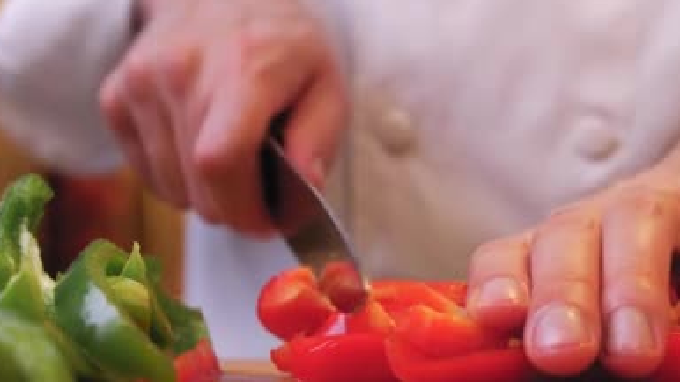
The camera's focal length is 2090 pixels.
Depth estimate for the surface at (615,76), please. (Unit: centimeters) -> 106.3 cm.
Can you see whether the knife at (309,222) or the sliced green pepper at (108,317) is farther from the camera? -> The knife.
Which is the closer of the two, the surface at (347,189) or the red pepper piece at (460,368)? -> The red pepper piece at (460,368).
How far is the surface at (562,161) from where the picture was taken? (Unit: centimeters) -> 106.8 cm.
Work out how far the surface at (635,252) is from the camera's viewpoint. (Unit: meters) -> 0.795 m.
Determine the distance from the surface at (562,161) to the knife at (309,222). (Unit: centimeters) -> 17.4 cm.
